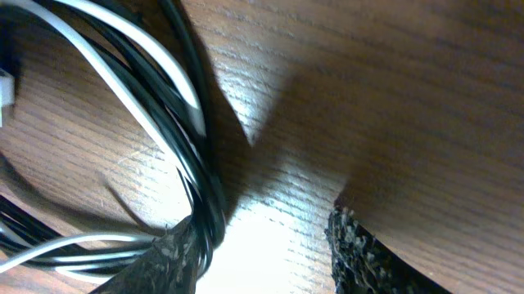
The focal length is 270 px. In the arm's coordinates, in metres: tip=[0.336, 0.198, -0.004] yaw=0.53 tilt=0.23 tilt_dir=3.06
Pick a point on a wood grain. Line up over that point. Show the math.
Wood grain: pixel (368, 88)
Spot straight below the gripper: (263, 229)
Error right in the image ≈ 0.031 m
Error up in the image ≈ 0.055 m
Image right, in the arm's axes = (cos(yaw), sin(yaw)) = (cos(0.53), sin(0.53)) = (0.863, 0.506)
Image up, in the arm's axes = (-sin(yaw), cos(yaw)) = (-0.506, 0.863)
Move = error right × image right + error up × image up = 0.031 × (0.863, 0.506) + 0.055 × (-0.506, 0.863) = (-0.001, 0.063) m
Target = tip + move = (0.336, 0.198) + (-0.001, 0.063) = (0.335, 0.261) m
Length of the move = √((-0.001)² + 0.063²) = 0.063 m
Already lined up (within 0.02 m)? 0.063 ≥ 0.02, so no
